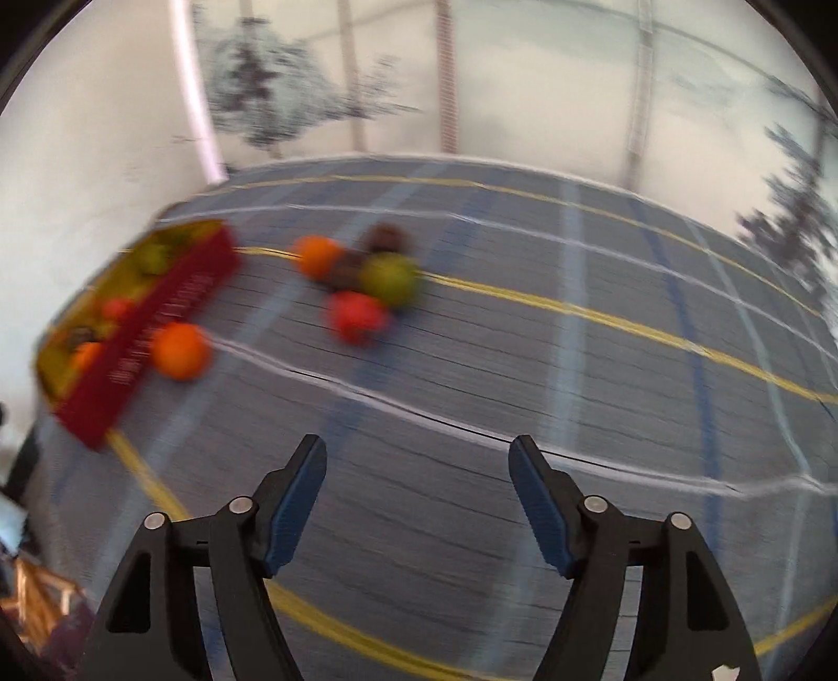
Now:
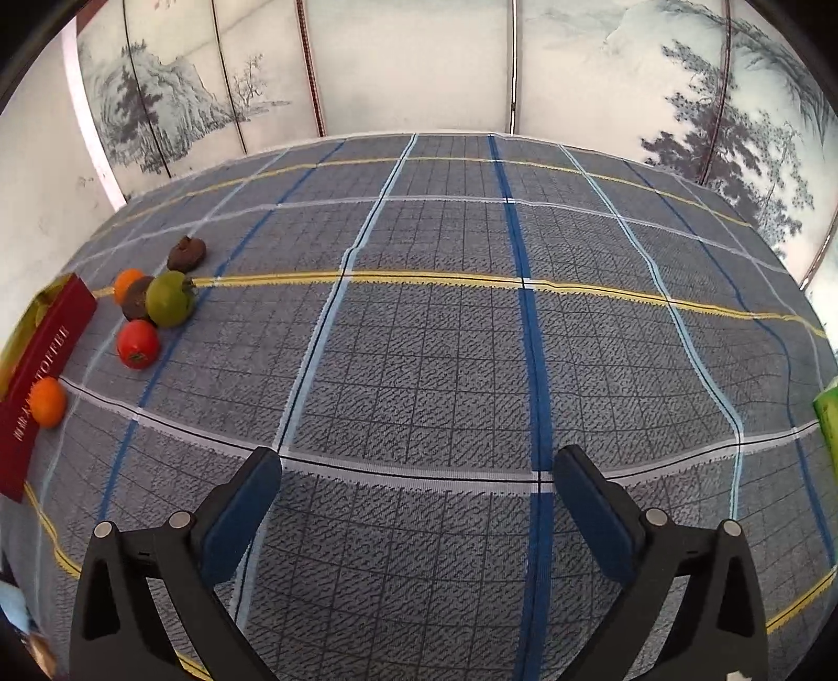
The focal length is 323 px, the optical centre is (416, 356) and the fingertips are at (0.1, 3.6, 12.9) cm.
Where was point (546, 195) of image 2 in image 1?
[689, 270]
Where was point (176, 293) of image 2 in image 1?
[411, 279]
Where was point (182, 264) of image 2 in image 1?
[393, 249]
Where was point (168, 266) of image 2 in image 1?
[371, 246]
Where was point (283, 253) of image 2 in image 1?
[501, 270]
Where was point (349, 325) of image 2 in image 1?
[585, 353]
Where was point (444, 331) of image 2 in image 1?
[653, 373]
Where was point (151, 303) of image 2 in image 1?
[390, 281]
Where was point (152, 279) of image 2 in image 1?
[366, 255]
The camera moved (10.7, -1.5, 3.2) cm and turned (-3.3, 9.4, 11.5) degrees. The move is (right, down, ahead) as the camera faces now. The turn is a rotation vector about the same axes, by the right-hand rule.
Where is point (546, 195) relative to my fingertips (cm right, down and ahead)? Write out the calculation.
Match in image 1: (689, 270)
Lens distortion: too large to triangulate
Estimated depth: about 24.6 cm
Right of the camera: about 11.6 cm
Down from the camera: about -14.3 cm
From the fingertips = (right, down, depth) - fingertips = (11.6, -14.3, 24.6) - (0.1, 3.6, 12.9) = (11.5, -17.9, 11.7) cm
Between the fingers? no
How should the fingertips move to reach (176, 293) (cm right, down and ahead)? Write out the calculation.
Match in image 1: (411, 279)
Lens distortion: too large to triangulate
Estimated depth: about 16.0 cm
Right of the camera: about -15.1 cm
Down from the camera: about -4.0 cm
From the fingertips = (right, down, depth) - fingertips = (-15.1, -4.0, 16.0) - (0.1, 3.6, 12.9) = (-15.2, -7.6, 3.1) cm
Between the fingers? no
